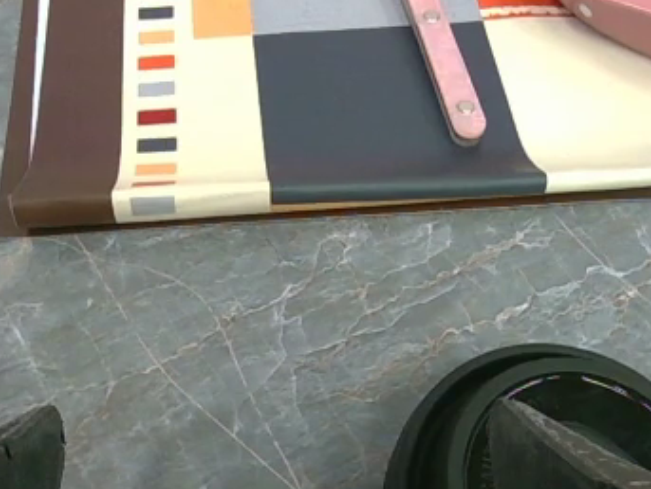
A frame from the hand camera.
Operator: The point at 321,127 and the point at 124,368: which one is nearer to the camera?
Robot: point at 124,368
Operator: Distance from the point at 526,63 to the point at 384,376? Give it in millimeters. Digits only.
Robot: 144
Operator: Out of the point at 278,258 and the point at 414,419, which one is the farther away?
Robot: point at 278,258
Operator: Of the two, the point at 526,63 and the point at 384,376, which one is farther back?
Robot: point at 526,63
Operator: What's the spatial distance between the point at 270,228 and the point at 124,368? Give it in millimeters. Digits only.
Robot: 68
